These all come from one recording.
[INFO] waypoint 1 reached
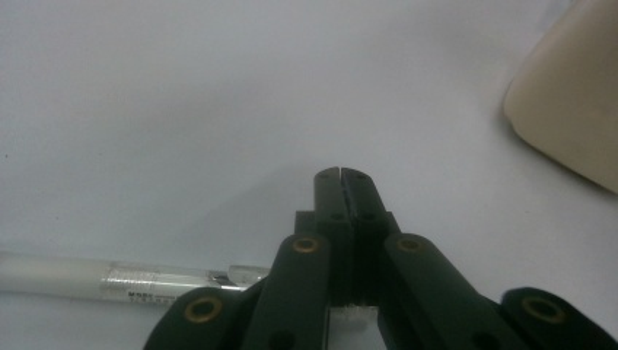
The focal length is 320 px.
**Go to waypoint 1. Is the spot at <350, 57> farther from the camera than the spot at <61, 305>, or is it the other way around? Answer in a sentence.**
Ranking the spot at <350, 57> and the spot at <61, 305> by depth, the farther comes out as the spot at <350, 57>.

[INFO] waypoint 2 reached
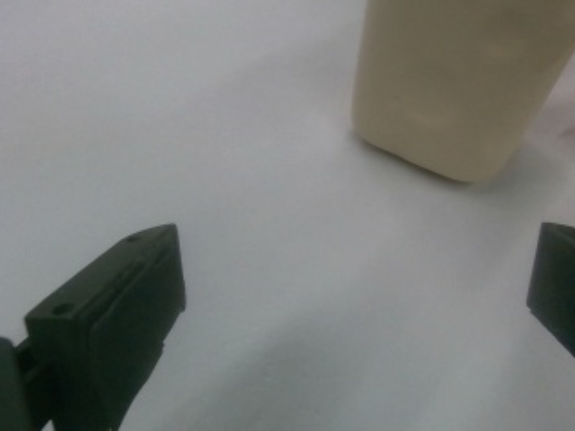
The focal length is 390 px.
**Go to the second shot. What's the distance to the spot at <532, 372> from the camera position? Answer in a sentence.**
The camera is separated from the spot at <532, 372> by 5.2 inches.

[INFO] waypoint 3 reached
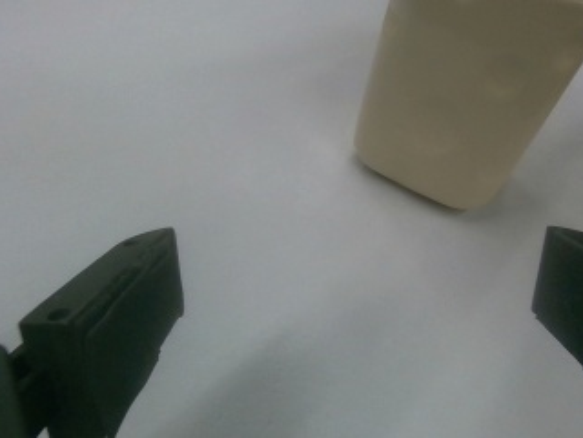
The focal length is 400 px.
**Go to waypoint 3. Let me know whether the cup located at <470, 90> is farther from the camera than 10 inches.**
No

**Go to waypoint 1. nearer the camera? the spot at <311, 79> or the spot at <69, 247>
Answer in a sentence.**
For the spot at <311, 79> versus the spot at <69, 247>, closer to the camera is the spot at <69, 247>.

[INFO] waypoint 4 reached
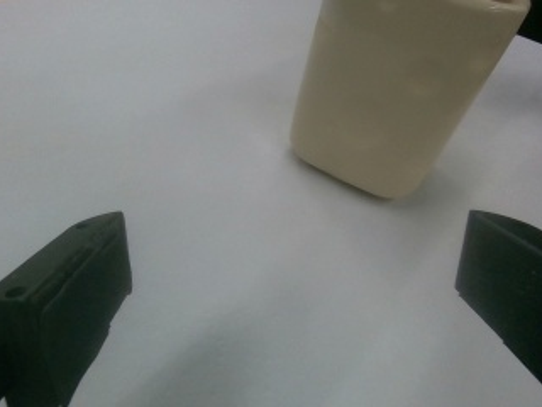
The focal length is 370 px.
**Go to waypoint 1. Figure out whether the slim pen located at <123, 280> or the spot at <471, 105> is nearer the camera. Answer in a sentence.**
Between the spot at <471, 105> and the slim pen located at <123, 280>, the lens is nearest to the slim pen located at <123, 280>.

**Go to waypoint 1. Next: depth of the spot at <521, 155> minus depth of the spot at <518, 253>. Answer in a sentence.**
From the viewpoint, the spot at <521, 155> is farther than the spot at <518, 253> by approximately 1.0 inches.

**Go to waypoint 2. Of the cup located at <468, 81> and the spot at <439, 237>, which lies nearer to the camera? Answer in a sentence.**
Depth-wise, of the cup located at <468, 81> and the spot at <439, 237>, the nearer is the cup located at <468, 81>.

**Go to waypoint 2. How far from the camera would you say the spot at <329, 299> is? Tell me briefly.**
The spot at <329, 299> sits 5.9 inches from the camera.

